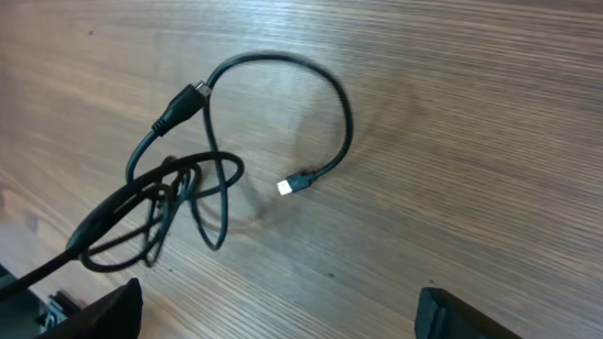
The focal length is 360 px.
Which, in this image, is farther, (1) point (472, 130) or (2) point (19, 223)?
(2) point (19, 223)

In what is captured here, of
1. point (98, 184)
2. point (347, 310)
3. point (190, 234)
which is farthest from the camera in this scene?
point (98, 184)

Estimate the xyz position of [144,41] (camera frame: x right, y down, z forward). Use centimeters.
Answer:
(-17.0, -14.0, 38.1)

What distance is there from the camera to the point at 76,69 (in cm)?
45.3

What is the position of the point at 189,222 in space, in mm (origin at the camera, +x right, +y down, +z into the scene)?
(-127, 60, 398)

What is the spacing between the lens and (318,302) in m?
0.331

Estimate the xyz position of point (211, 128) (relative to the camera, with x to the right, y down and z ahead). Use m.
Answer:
(-0.091, -0.041, 0.355)

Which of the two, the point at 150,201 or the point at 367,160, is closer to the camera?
the point at 367,160

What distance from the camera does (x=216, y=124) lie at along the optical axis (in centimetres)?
35.1

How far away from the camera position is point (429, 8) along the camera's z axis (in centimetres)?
24.3

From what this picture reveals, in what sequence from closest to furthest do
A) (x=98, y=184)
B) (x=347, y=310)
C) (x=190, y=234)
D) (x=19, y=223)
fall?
(x=347, y=310) < (x=190, y=234) < (x=98, y=184) < (x=19, y=223)

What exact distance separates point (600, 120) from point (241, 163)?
265 millimetres

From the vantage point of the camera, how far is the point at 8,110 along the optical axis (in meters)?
0.568

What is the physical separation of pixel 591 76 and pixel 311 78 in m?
0.179

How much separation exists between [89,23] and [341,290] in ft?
1.387

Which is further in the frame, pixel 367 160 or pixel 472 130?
pixel 367 160

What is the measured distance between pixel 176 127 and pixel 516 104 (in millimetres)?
308

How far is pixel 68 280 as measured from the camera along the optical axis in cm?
57.1

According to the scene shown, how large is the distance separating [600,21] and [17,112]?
0.717 m

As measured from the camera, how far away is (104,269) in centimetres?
49.6

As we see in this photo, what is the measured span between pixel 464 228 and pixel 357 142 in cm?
9.9

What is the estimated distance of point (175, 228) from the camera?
1.347ft

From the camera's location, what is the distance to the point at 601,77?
0.208 metres
